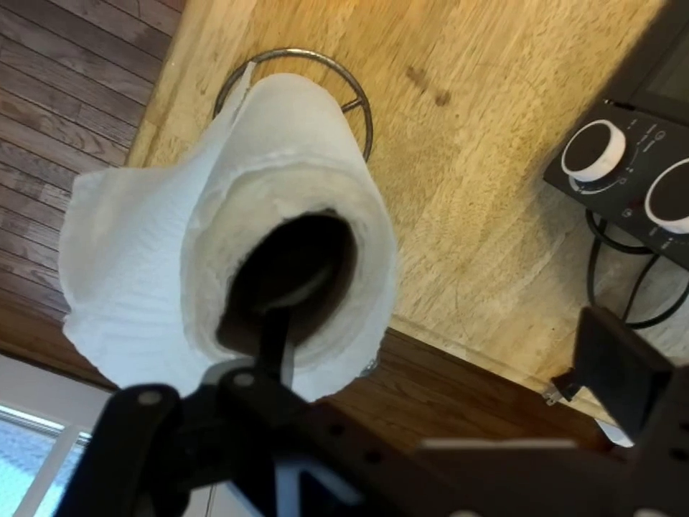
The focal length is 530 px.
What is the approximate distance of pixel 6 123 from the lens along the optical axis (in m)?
1.25

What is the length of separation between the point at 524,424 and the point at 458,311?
4.840 ft

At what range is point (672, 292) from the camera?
50.8 centimetres

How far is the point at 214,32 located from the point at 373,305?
302 millimetres

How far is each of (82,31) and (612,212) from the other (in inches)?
48.62

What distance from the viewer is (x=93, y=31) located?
119.0 centimetres

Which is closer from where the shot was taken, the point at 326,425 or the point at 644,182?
the point at 326,425

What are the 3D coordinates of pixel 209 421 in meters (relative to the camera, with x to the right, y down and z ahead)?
(-0.028, 0.034, 0.110)

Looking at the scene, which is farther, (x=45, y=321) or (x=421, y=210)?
(x=45, y=321)

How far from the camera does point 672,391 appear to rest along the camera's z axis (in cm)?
10.7

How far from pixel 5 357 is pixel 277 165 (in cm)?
165.9

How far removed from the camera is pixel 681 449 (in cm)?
8.6

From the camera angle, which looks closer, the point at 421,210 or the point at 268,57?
the point at 268,57

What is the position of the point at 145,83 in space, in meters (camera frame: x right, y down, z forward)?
(-0.472, -0.414, 1.245)

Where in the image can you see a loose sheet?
(115, 266)

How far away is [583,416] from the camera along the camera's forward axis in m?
1.81

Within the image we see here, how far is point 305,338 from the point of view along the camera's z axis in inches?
6.57

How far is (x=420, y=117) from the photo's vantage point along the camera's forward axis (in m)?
0.42
